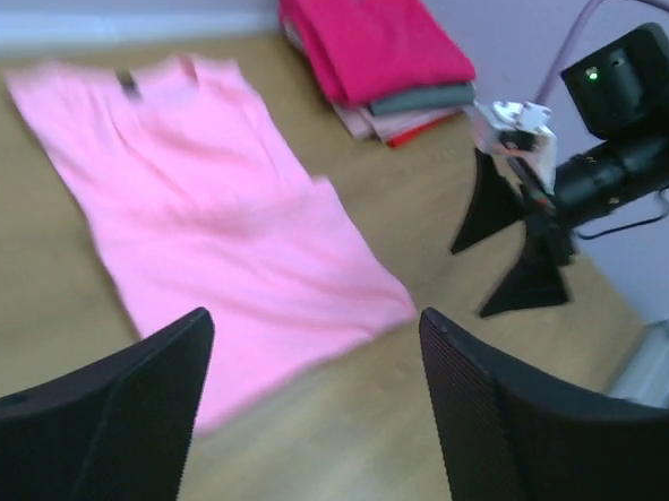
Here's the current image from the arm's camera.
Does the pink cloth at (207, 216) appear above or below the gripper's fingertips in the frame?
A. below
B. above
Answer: B.
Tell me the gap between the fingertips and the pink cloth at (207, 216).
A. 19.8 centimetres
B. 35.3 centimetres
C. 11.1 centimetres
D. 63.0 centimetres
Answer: B.
